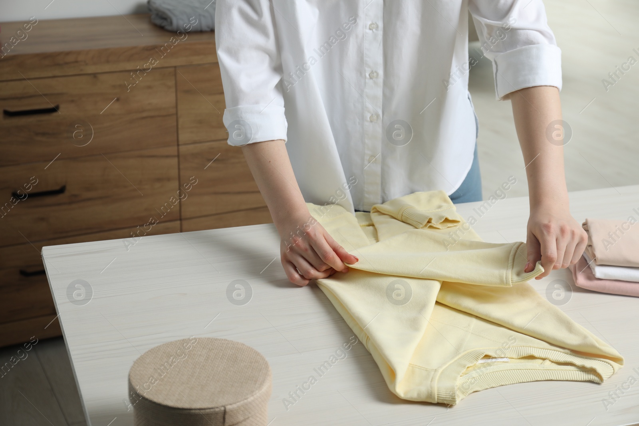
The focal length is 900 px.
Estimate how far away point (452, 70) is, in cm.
184.0
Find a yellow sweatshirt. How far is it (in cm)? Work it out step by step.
Pixel: (450, 303)
Endpoints: (306, 204), (598, 383)
Size in the image = √((598 - 306)² + (383 - 204)²) = 342 px
Actual size ≈ 56.0 cm
Depth = focal length · actual size / size in the image = 900 · 56.0 / 342 = 147.4 cm
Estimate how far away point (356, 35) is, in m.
1.774
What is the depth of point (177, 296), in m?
1.546
